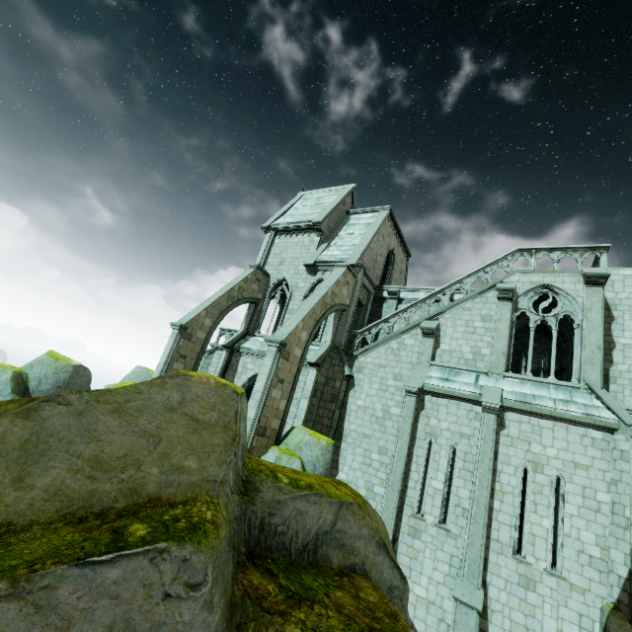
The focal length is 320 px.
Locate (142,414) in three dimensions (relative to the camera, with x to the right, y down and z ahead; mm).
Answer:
(-2776, 1574, 5062)

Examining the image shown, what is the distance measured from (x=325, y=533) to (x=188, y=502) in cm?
294

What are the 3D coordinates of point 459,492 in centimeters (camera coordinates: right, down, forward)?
(561, 688, 1233)

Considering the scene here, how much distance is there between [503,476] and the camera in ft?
39.0

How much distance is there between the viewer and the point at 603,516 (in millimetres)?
10273

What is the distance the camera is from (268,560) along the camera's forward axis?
529 centimetres

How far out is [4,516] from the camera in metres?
3.70

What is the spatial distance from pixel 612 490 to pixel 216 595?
1301 cm

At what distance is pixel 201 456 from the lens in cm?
503

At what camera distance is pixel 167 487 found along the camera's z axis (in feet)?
14.9

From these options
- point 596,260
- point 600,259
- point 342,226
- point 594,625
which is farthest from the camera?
point 342,226

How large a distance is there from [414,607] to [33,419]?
1372cm

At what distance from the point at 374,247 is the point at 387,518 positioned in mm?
15765

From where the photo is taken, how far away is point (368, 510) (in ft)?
24.9

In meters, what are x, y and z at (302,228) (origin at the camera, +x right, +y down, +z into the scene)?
(-0.97, -6.34, 22.92)

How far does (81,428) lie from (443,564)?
43.2 ft

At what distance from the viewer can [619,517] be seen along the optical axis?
9.97 metres

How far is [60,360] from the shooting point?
13375mm

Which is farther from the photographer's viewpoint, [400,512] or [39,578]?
[400,512]

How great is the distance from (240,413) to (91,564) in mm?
2899

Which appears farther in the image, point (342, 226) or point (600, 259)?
point (342, 226)

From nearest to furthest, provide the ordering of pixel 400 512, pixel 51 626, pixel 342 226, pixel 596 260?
pixel 51 626, pixel 400 512, pixel 596 260, pixel 342 226

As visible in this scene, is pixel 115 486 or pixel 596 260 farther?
pixel 596 260
